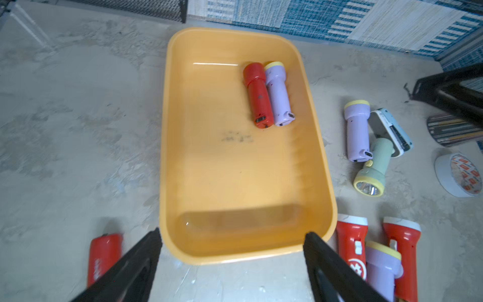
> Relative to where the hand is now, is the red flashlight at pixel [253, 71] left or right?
right
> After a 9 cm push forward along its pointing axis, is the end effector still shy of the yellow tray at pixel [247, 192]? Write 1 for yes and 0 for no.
1
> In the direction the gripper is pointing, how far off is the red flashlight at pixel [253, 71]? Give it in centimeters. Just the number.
30.3
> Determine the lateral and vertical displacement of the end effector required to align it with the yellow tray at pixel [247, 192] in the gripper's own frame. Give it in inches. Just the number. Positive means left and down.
(-0.9, 4.5)
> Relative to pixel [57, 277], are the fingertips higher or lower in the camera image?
higher
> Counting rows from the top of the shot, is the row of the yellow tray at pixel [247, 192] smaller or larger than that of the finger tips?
smaller
